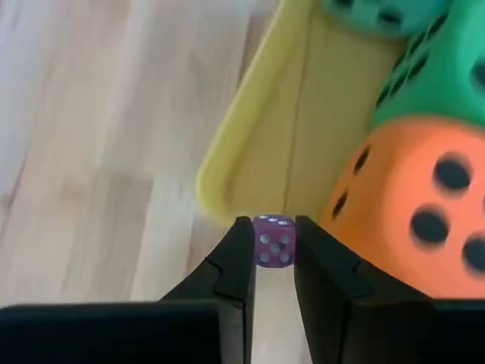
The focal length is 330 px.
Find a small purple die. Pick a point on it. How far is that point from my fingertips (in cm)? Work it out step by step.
Where the fingertips would meet: at (280, 238), depth ≈ 10.9 cm
Small purple die: at (273, 243), depth ≈ 10.4 cm
Forward = object depth - fingertip depth = 10.4 - 10.9 = -0.5 cm
Right of the fingertips ≈ -0.3 cm
Down from the fingertips ≈ 0.1 cm
Total distance = √(forward² + right² + down²) = √((-0.5)² + (-0.3)² + 0.1²) = 0.6 cm
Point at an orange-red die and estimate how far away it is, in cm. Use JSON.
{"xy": [443, 206], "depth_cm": 14.1}
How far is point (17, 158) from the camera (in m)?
0.220
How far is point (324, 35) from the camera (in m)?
0.241
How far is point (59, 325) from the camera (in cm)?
3.7
